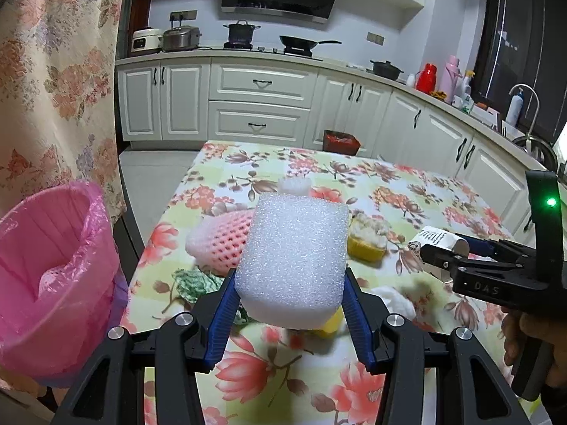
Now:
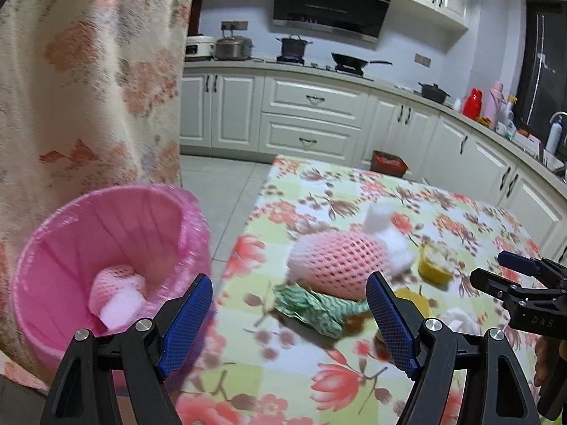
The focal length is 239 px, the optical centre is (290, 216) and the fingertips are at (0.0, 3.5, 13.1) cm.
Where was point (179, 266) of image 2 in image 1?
[76, 256]
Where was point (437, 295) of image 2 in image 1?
[367, 274]
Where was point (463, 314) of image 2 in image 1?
[389, 291]
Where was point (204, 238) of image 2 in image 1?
[101, 228]
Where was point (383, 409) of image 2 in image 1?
[298, 402]
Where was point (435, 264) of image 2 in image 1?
[361, 239]
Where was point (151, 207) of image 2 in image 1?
[75, 206]
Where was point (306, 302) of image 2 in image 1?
[203, 287]
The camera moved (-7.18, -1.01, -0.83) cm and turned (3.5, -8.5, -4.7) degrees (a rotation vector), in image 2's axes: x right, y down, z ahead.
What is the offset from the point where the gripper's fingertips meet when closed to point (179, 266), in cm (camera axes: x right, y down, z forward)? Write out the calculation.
In image 1: (76, 256)
Lens distortion: too large to triangulate
Depth by eye ≈ 16.6 cm
Right of the camera ≈ -8.5 cm
Down from the camera ≈ 3.8 cm
Offset = (right, down, depth) − fingertips = (-8.5, 3.8, 16.6) − (0.0, 3.5, 13.1) = (-8.5, 0.3, 3.5) cm
Would the fingertips close on that exact spot? no
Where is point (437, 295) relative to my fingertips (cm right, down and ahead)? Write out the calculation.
In image 1: (367, 274)
Lens distortion: too large to triangulate
Depth by eye ≈ 27.3 cm
Right of the camera ≈ 20.4 cm
Down from the camera ≈ 11.0 cm
Offset = (right, down, depth) − fingertips = (20.4, 11.0, 27.3) − (0.0, 3.5, 13.1) = (20.4, 7.5, 14.2) cm
Would the fingertips close on that exact spot? no
